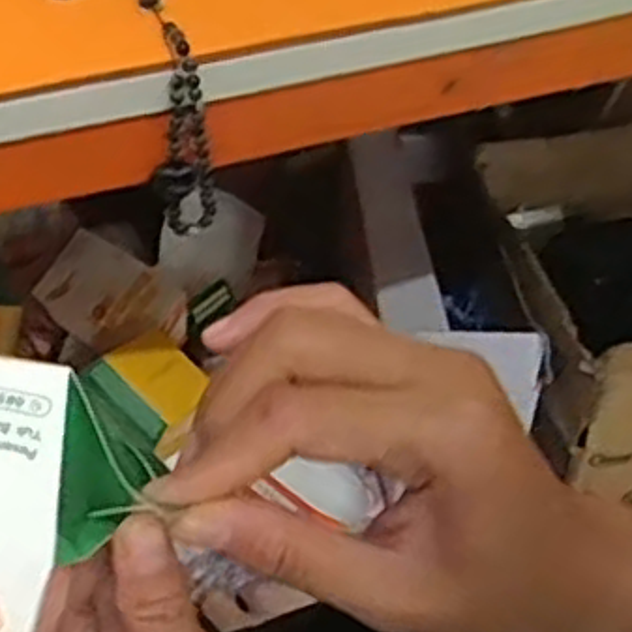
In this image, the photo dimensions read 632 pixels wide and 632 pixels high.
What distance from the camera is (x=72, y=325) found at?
3.843 feet

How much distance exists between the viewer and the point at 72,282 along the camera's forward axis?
3.747 feet

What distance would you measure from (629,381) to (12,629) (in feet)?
2.924

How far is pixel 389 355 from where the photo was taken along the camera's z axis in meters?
0.253

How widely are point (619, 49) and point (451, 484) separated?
0.503 m

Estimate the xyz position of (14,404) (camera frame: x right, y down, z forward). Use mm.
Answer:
(-72, 21, 245)

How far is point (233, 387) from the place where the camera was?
0.825 feet

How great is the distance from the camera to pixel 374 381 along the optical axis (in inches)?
9.78

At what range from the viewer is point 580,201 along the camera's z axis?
1.318 m

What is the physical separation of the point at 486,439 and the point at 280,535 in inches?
2.10

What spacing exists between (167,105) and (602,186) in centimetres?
87.9

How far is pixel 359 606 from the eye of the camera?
25.3 centimetres

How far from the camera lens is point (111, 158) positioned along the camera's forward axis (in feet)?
1.835

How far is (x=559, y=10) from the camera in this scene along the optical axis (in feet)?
2.059

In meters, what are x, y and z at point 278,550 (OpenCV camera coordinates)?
(-0.009, 0.055, 0.247)

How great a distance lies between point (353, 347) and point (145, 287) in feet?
2.991

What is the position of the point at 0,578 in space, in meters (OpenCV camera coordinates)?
(-0.070, 0.058, 0.229)

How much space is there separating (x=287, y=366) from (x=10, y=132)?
0.331 m
